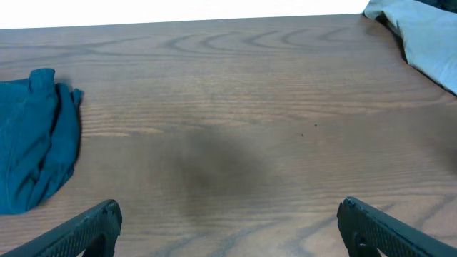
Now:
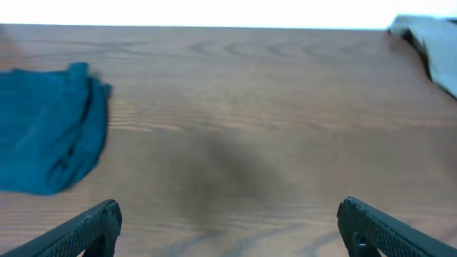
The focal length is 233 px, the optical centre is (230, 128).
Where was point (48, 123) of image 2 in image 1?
[13, 136]
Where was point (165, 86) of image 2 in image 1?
[139, 86]
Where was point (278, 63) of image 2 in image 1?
[256, 55]
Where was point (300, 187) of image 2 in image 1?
[284, 180]
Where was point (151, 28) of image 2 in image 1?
[121, 27]
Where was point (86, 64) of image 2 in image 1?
[51, 70]
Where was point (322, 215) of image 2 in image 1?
[307, 206]
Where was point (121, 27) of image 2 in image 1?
[89, 27]
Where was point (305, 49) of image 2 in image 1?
[282, 38]
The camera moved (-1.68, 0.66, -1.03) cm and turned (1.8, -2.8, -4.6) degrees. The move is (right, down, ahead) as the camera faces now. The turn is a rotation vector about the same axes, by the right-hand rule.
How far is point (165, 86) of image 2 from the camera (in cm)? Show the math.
Same point in image 1: (139, 86)
Lens distortion: small
With the camera's turn undone = (139, 86) rotated by (-1.8, 2.8, 4.6) degrees = (156, 88)
Disparity in x = 156 - 165 = -9 px, too small to triangulate
Depth by eye ≈ 50.8 cm
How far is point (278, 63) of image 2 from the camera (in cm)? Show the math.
Same point in image 1: (256, 55)
Lens distortion: small
With the camera's turn undone = (256, 55) rotated by (-1.8, 2.8, 4.6) degrees = (273, 65)
Disparity in x = 273 - 278 = -5 px, too small to triangulate
Depth by eye ≈ 56.4 cm
